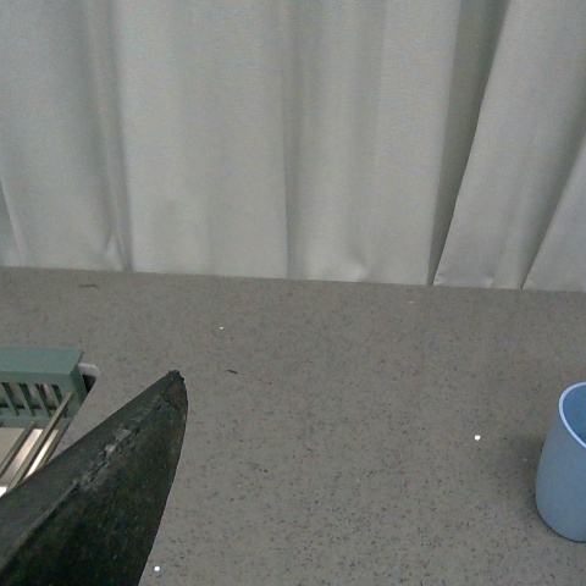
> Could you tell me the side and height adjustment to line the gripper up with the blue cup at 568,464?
right by 0.150 metres, down by 0.198 metres
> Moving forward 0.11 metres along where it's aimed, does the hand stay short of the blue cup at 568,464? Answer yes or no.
yes
